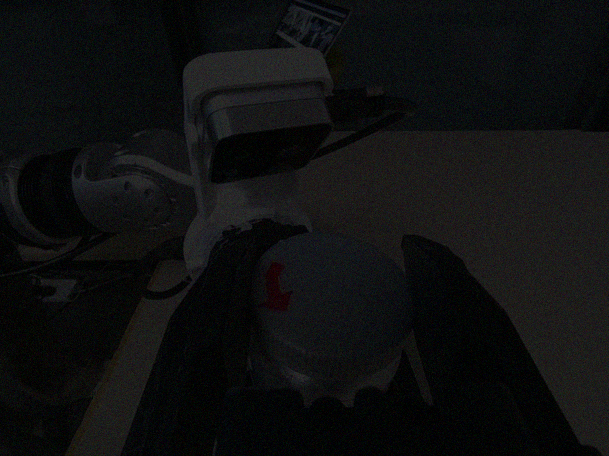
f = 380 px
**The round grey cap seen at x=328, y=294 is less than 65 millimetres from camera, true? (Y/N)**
N

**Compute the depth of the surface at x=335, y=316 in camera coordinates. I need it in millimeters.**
99 millimetres from the camera.

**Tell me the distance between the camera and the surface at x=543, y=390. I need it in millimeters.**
Maybe 67 millimetres.

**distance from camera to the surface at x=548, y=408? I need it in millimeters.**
I'd estimate 64 millimetres.

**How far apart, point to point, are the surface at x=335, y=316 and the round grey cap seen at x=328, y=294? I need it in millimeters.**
approx 7 millimetres

